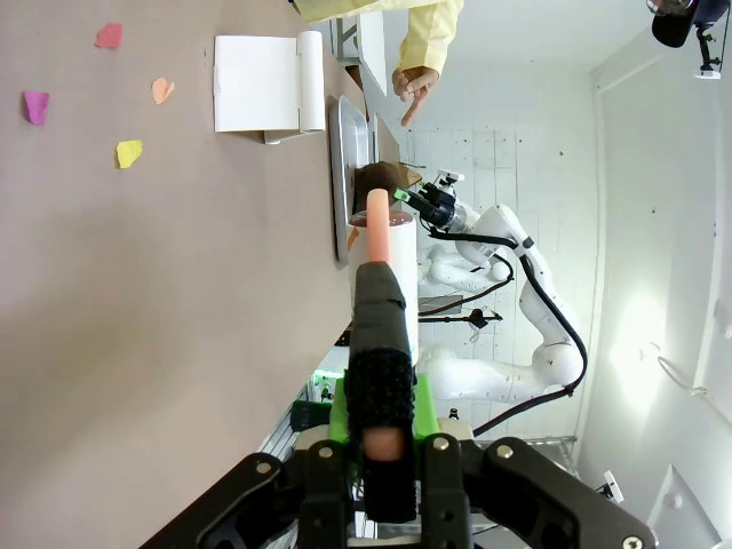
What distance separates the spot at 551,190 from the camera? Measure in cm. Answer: Approx. 373.8 cm
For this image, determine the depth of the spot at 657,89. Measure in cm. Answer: Approx. 218.4 cm
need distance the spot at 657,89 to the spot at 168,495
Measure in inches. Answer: Approx. 130.6 in
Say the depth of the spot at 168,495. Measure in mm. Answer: Approx. 279 mm
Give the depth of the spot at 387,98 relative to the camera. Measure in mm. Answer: Approx. 3975 mm
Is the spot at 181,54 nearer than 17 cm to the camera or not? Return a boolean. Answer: False
